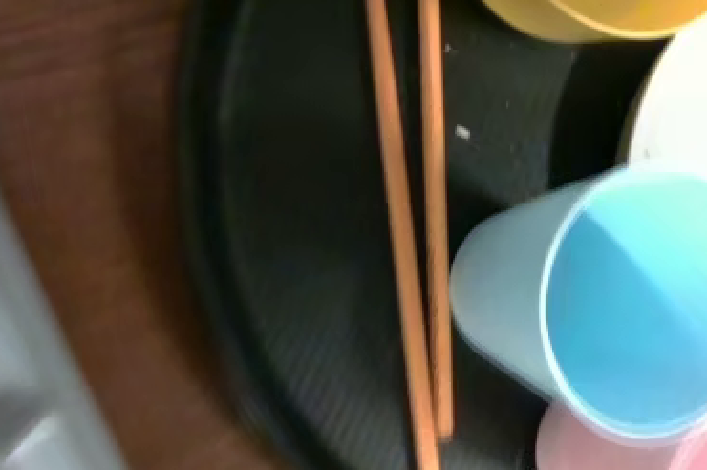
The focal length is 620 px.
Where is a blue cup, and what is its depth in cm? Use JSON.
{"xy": [606, 276], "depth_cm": 22.6}
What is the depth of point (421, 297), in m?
0.238
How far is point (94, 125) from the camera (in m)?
0.200
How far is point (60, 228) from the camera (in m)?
0.198
